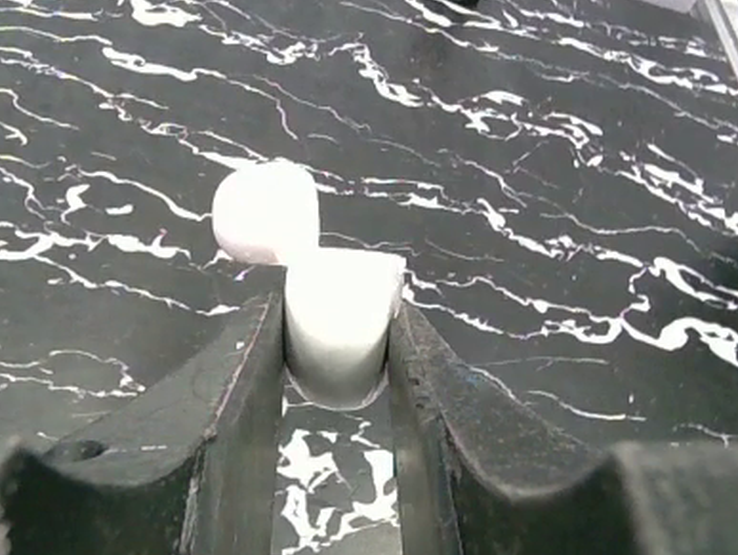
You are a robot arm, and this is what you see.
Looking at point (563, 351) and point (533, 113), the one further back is point (533, 113).
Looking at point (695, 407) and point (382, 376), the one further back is point (695, 407).
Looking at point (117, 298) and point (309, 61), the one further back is point (309, 61).
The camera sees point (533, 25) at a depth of 0.55 metres.
